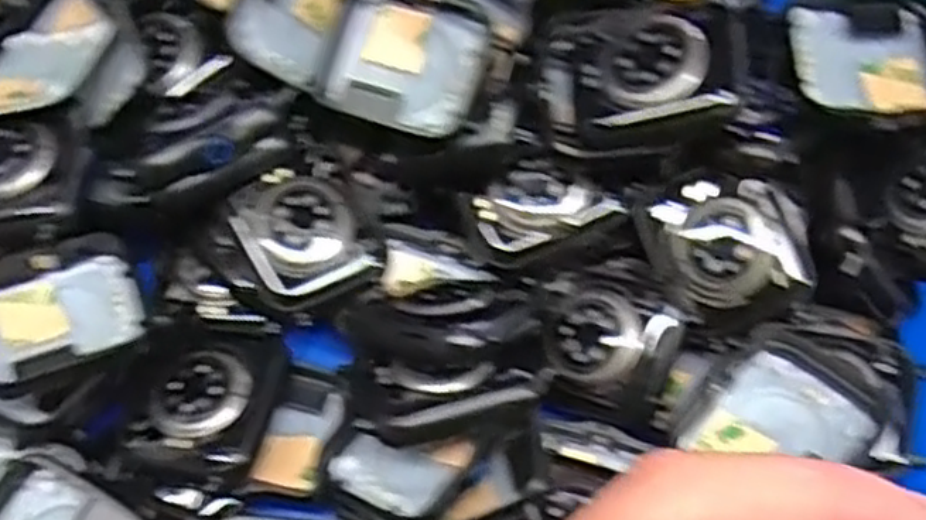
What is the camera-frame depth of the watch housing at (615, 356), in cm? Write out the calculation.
Edges: (625, 267), (625, 427)
Real size parallel to the image plane ≈ 4.0 cm
Size in pixels = 427 − 267 = 160 px
Focal length ≈ 980 px
Depth = focal length × real size / size in pixels = 980 × 4.0 / 160 = 24.5 cm
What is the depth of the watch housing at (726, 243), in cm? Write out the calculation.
Edges: (642, 248), (808, 248)
Real size parallel to the image plane ≈ 4.2 cm
Size in pixels = 808 − 642 = 166 px
Depth = focal length × real size / size in pixels = 980 × 4.2 / 166 = 24.8 cm
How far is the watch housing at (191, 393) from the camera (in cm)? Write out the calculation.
Edges: (229, 324), (173, 481)
Real size parallel to the image plane ≈ 4.3 cm
Size in pixels = √((229 − 173)² + (481 − 324)²) = 167 px
Depth = focal length × real size / size in pixels = 980 × 4.3 / 167 = 25.2 cm
